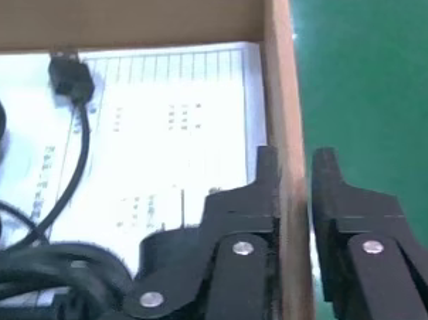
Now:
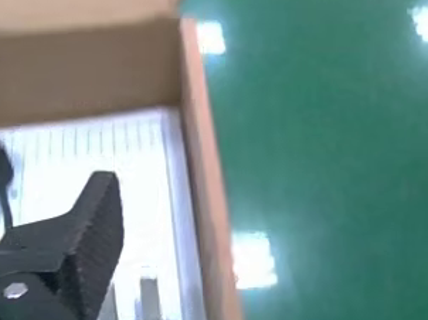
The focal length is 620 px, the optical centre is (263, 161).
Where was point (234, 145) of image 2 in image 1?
[310, 125]
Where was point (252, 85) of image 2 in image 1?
[330, 67]
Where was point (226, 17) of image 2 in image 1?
out of view
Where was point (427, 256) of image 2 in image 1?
out of view
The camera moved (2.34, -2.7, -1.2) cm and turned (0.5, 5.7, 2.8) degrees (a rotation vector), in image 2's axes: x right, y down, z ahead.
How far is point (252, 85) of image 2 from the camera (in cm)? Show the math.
Same point in image 1: (330, 67)
Lens distortion: small
Without the rotation = (330, 67) rotated by (-0.5, -5.7, -2.8) degrees = (264, 71)
Parallax in y = 71 - 85 = -14 px
Pixels from centre = 71 - 161 = -90 px
Depth = (focal length * move down - pixels from centre * move ahead) / parallax = (620 * (-2.7) - (-90) * (-1.2)) / (-14) = (-1674 - 108) / (-14) = -1782 / (-14) = 127.3 cm
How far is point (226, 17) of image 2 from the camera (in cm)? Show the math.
Same point in image 1: out of view, so can't triangulate
Estimated depth: about 140.6 cm
